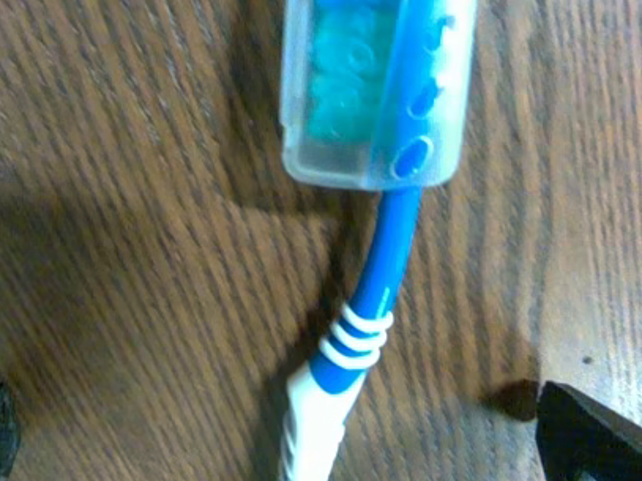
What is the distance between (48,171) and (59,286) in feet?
0.069

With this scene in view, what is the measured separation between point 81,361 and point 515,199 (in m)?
0.083

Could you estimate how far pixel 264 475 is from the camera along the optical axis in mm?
106

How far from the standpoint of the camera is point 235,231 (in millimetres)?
87

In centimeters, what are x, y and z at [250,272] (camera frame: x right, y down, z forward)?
(-1.3, 0.5, 9.0)

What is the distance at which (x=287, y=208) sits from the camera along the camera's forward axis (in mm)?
86

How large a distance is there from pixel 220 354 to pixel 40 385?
0.116 feet

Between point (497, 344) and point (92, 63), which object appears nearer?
point (92, 63)

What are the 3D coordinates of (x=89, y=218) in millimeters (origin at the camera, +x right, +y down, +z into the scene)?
(-39, -4, 83)

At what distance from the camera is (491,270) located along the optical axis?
95mm

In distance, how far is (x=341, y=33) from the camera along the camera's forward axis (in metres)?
0.066

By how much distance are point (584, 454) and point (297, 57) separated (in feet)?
0.247

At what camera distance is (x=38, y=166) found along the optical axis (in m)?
0.079

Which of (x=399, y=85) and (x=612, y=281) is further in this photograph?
(x=612, y=281)

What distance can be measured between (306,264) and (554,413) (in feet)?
0.165

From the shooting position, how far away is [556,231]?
0.306 feet

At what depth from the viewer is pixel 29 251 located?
0.084 m

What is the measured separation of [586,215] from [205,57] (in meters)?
0.069

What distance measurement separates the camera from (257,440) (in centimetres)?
10.3

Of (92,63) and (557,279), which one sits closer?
(92,63)

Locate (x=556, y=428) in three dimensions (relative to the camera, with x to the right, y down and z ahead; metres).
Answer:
(0.040, 0.032, 0.094)
